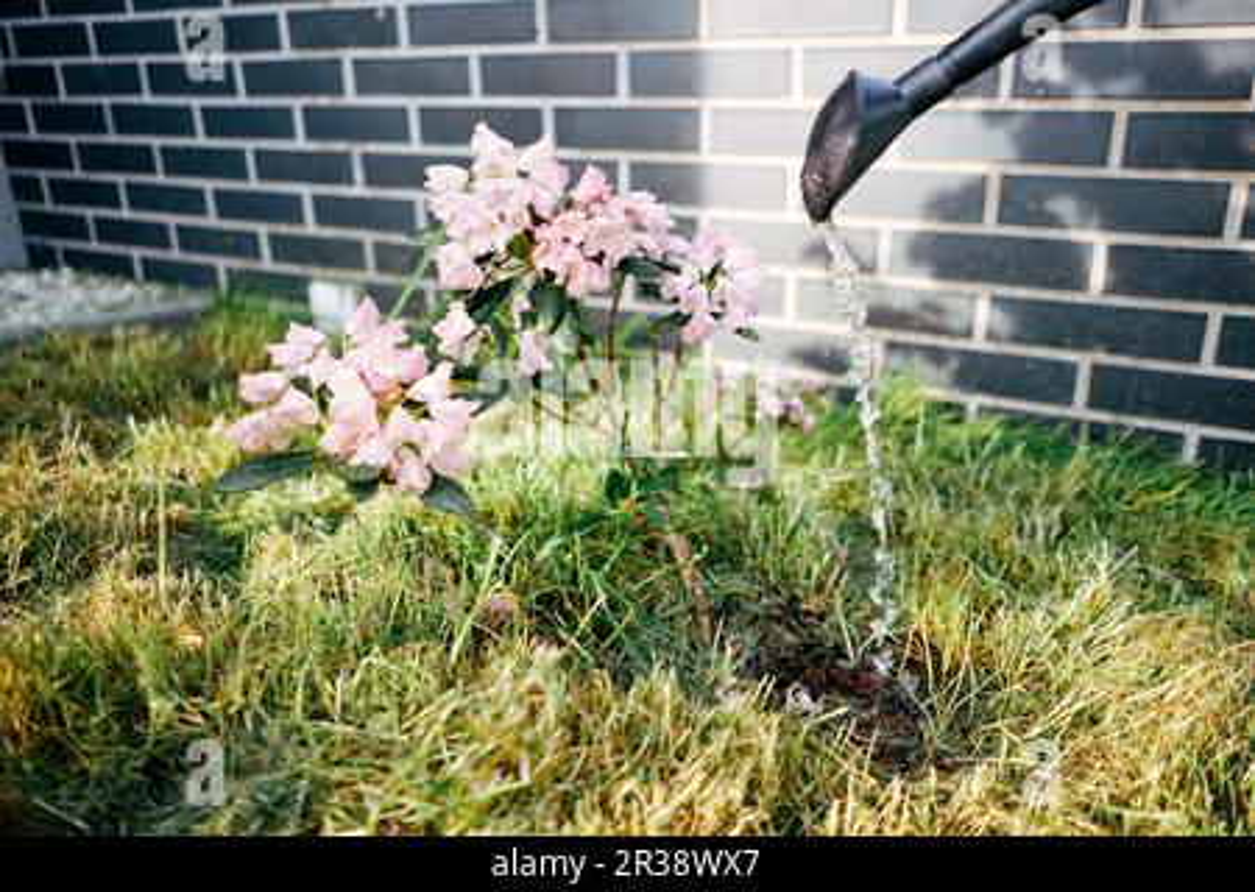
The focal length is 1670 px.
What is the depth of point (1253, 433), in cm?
158.5
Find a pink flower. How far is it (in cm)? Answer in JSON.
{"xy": [274, 425], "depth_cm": 121.4}
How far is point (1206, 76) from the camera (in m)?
1.499
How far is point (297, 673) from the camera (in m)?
1.189
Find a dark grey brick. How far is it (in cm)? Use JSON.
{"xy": [1116, 204], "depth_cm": 157.4}
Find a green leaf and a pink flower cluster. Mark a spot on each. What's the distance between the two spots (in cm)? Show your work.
Green leaf: at (263, 472), depth ≈ 124.2 cm
Pink flower cluster: at (578, 235), depth ≈ 121.2 cm
Offset across the image ≈ 29.3 cm
Depth offset = 124.2 − 121.2 = 3.0 cm
Distance = √(offset across the image² + depth offset²) = √(29.3² + 3.0²) = 29.5 cm
